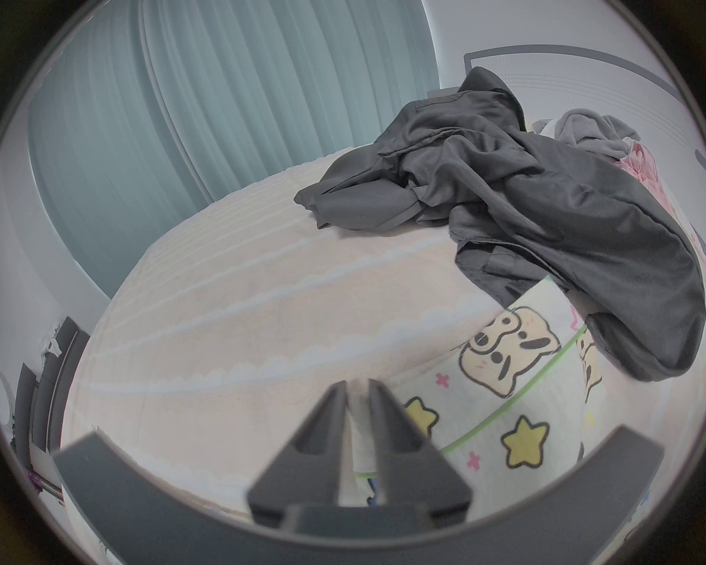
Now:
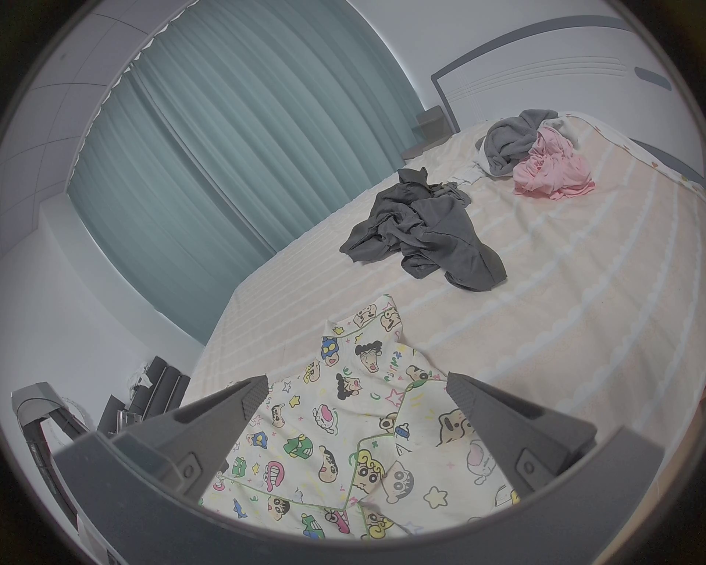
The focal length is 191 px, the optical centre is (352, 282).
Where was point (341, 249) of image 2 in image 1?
[298, 198]
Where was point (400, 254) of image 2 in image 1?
[446, 234]
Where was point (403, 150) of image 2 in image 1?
hidden
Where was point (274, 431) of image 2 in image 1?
out of view
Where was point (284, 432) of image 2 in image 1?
out of view
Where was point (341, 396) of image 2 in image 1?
out of view
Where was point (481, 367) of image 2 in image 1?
out of view
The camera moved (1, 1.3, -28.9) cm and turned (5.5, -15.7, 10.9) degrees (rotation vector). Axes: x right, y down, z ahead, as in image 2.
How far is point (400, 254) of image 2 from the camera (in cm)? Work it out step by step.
Match in image 1: (446, 234)
Lens distortion: small
Without the rotation = (446, 234) rotated by (-5.5, 15.7, -10.9) degrees = (507, 221)
Parallax in x = 507 - 400 = 107 px
Pixels from centre = 507 - 352 = 155 px
Depth = (focal length * move right - pixels from centre * move ahead) / parallax = (191 * 1 - 155 * (-28.9)) / 107 = (191 - (-4479.5)) / 107 = 4670.5 / 107 = 43.6 cm
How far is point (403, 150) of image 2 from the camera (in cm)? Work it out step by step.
Match in image 1: hidden, so can't triangulate
Estimated depth: about 135.1 cm
